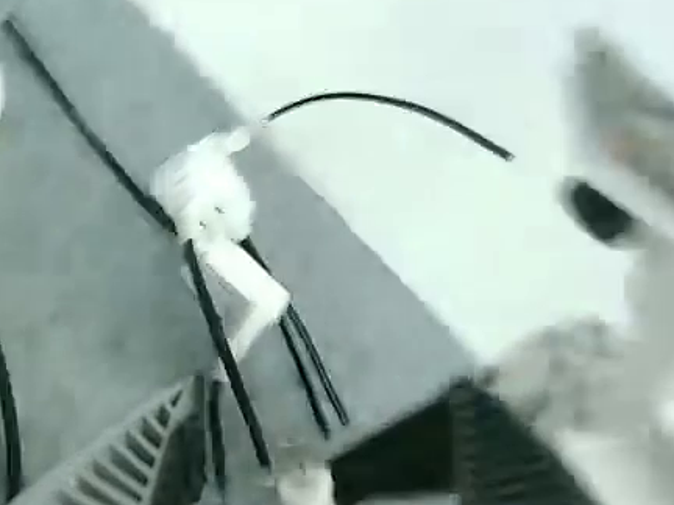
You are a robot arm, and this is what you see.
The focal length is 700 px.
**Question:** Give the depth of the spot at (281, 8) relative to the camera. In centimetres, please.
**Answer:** 43.5 centimetres.

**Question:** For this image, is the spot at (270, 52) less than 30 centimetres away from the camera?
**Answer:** No.

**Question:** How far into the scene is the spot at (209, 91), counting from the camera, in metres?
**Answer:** 0.453 metres.

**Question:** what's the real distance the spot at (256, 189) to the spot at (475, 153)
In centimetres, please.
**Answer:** 17.9 centimetres.

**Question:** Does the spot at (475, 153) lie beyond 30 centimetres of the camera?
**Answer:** Yes.

